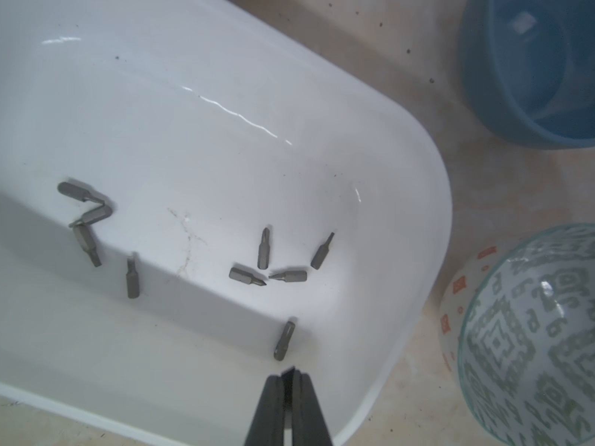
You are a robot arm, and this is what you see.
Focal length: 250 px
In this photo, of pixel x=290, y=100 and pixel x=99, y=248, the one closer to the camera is pixel x=290, y=100.
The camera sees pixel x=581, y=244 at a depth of 5.7 inches.
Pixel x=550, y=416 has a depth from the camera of 6.0 inches.
